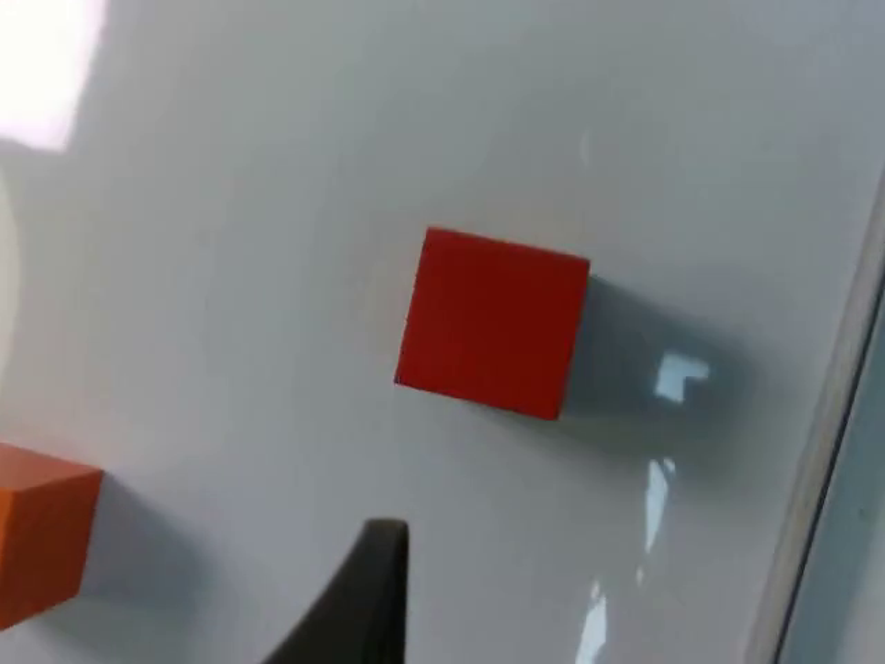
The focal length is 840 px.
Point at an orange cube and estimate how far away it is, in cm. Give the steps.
Position in the image: (47, 491)
Opposite edges: (51, 457), (51, 606)
Span in pixels = 606 - 457 = 149 px
Real span ~ 5.3 cm
Depth = focal length * real span / span in pixels = 840 * 5.3 / 149 = 29.9 cm
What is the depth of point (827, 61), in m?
0.28
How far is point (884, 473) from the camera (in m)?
0.28
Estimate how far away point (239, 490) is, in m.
0.31
